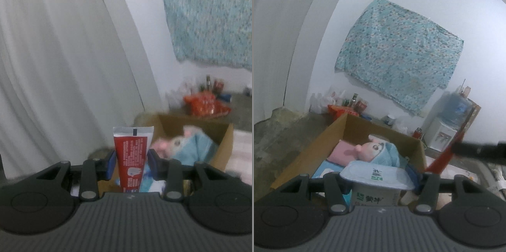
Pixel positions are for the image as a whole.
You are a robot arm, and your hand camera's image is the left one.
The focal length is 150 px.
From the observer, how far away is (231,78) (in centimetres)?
122.4

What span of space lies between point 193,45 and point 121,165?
1689 millimetres

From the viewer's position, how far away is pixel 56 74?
1.06 m

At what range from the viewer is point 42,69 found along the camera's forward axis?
0.98 meters

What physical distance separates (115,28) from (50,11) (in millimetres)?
736

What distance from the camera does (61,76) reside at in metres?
1.09

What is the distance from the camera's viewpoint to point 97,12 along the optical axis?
1151mm

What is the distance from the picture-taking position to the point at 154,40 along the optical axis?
50.75 inches

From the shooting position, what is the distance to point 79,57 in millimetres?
1165

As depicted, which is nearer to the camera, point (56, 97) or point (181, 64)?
point (56, 97)

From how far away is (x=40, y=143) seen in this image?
1.07 meters

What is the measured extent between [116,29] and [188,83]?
101.3 cm

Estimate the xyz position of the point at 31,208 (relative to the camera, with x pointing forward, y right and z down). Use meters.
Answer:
(0.048, -0.043, 0.038)

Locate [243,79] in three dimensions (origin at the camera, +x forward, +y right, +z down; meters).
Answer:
(1.116, 1.253, -0.491)

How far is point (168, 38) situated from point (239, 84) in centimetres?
96.3

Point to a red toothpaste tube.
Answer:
[131,161]

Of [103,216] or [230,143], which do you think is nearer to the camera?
[103,216]

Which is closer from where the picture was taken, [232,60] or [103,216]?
[103,216]
